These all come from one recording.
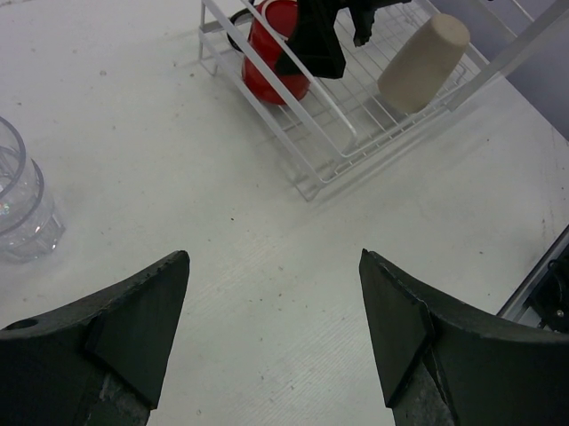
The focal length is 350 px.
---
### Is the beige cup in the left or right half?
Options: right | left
right

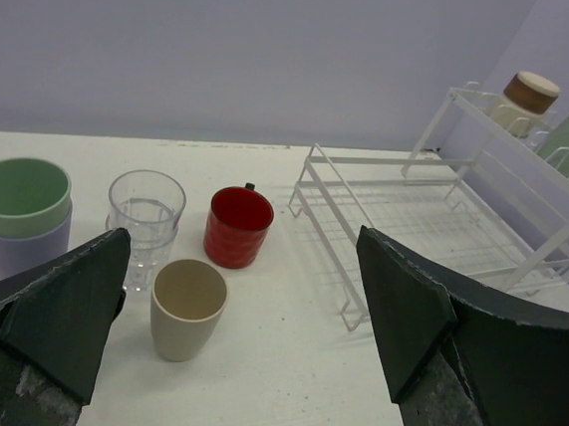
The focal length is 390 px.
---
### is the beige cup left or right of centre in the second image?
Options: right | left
left

